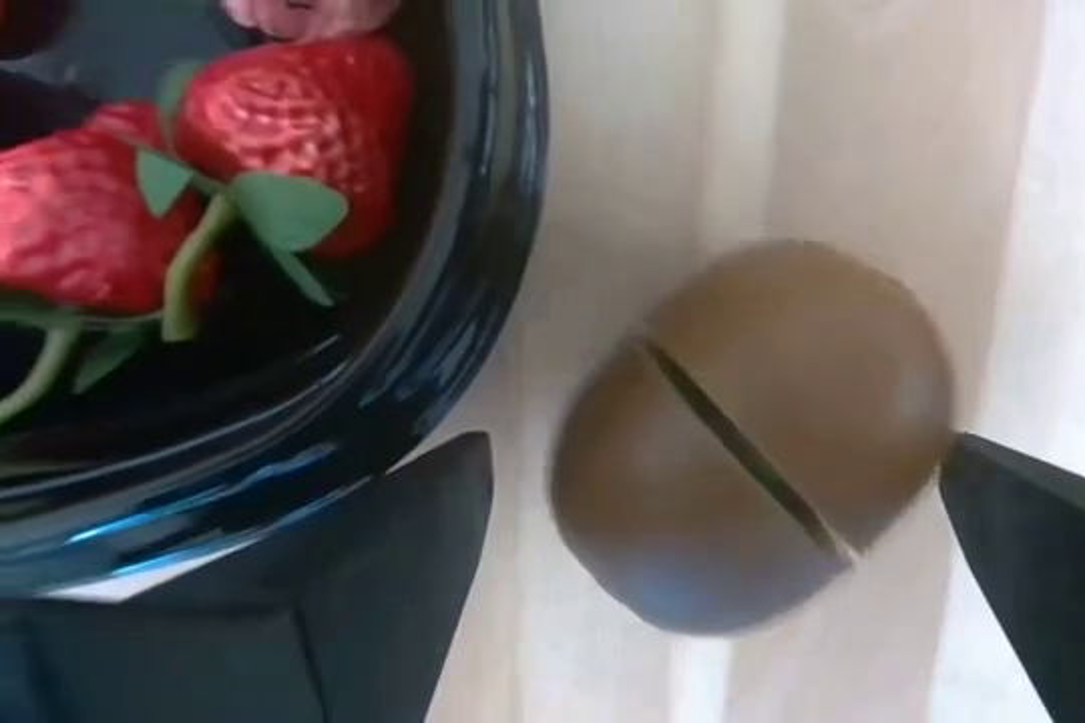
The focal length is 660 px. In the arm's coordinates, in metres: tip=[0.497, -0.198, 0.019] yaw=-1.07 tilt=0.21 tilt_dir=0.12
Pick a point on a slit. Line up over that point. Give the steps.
Slit: at (754, 462)
Where the gripper would land: (704, 471)
Offset right in the image ≈ 0.004 m
Offset up in the image ≈ 0.007 m
Image right, in the arm's axes = (cos(yaw), sin(yaw)) = (cos(-1.07), sin(-1.07)) = (0.480, -0.877)
Image up, in the arm's axes = (-sin(yaw), cos(yaw)) = (0.877, 0.480)
Move = offset right × image right + offset up × image up = 0.004 × (0.480, -0.877) + 0.007 × (0.877, 0.480) = (0.008, 0.000) m
New position = tip + move = (0.497, -0.198) + (0.008, 0.000) = (0.505, -0.198) m
Distance to move = √(0.008² + 0.000²) = 0.008 m
Lined up to begin with (within 0.02 m)? 0.008 < 0.02, so yes
